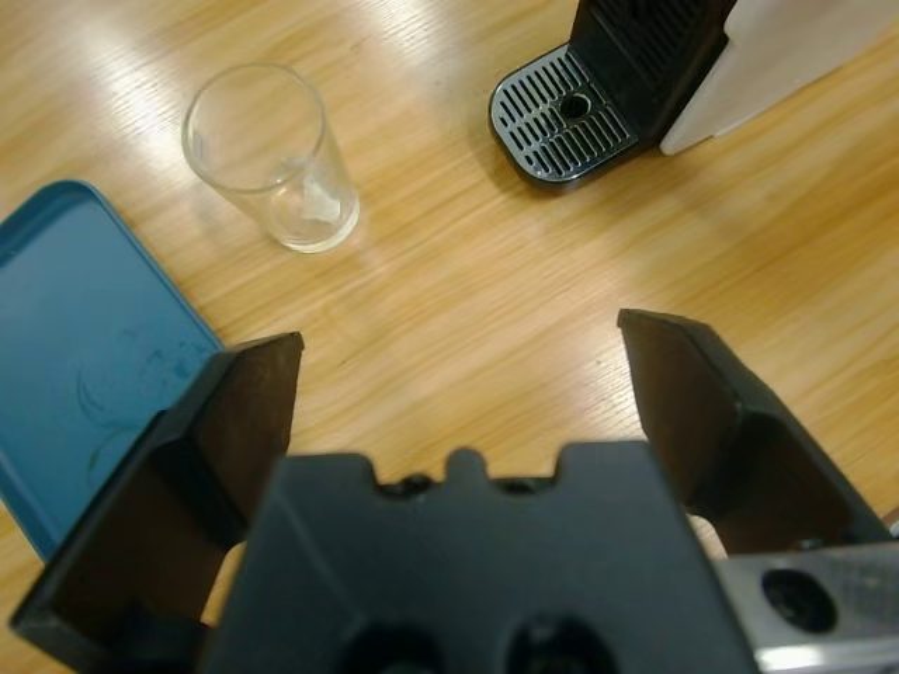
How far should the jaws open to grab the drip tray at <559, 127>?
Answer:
Close to 69 mm.
